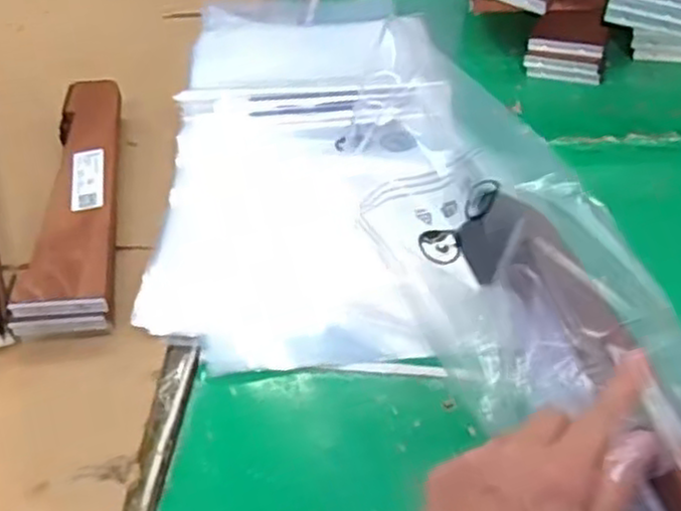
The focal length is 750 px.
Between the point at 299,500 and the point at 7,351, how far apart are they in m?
0.280

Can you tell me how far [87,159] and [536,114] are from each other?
0.475 m

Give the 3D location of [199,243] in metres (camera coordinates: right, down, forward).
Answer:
(-0.130, -0.011, 0.690)

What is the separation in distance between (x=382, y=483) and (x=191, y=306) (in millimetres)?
220

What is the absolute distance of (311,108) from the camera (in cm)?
76.1

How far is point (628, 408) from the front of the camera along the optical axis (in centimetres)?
38.1

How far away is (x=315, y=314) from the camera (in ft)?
2.085

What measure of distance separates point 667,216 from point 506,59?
10.44 inches

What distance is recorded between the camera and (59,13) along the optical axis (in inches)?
35.86

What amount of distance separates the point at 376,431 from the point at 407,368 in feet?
0.177

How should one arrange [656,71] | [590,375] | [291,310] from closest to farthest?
[590,375], [291,310], [656,71]

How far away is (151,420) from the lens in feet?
1.939

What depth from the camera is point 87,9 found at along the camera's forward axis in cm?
91.4

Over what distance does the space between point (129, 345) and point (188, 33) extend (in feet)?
1.412

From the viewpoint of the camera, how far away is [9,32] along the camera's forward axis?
2.936ft

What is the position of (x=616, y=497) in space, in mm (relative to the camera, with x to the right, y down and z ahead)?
(123, 108, 340)

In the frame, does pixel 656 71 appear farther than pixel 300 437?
Yes

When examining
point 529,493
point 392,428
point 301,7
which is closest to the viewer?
point 529,493

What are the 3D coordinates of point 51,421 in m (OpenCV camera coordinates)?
(-0.228, 0.131, 0.596)

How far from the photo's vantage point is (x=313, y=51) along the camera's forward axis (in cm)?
86.4

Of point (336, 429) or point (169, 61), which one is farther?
point (169, 61)

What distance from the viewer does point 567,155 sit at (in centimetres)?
72.6
